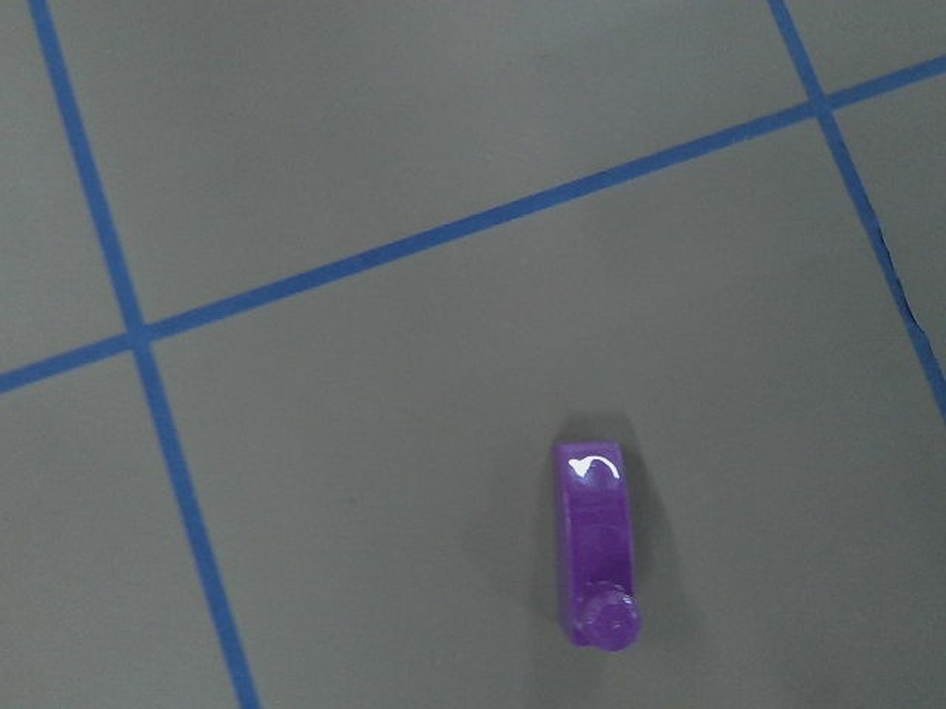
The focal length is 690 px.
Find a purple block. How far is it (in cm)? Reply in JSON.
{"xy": [596, 539], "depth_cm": 32.9}
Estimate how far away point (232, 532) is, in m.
0.35
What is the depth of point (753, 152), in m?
0.39
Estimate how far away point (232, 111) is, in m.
0.38
